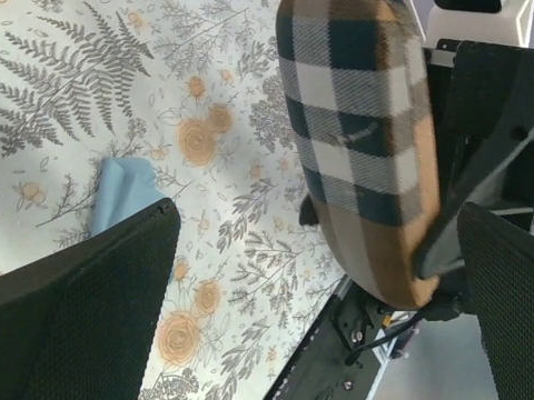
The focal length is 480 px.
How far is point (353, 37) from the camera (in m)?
0.161
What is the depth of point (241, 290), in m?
0.452
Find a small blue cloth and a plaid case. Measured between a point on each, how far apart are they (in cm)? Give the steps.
Small blue cloth: pixel (128, 192), depth ≈ 37.4 cm
Plaid case: pixel (352, 59), depth ≈ 16.4 cm
Gap across the image ≈ 17.7 cm
Depth gap = 37.4 - 16.4 = 21.0 cm
Distance = √(gap across the image² + depth gap²) = √(17.7² + 21.0²) = 27.5 cm
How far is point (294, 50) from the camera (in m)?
0.180
